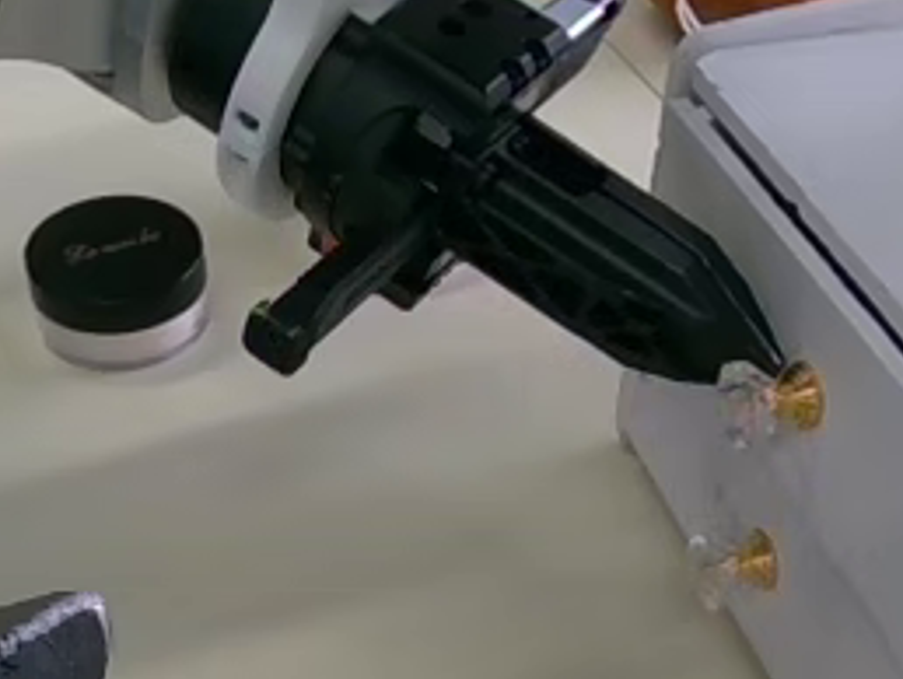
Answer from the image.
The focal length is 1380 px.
camera range to the round compact - 0.399 metres
width across the round compact - 0.050 metres
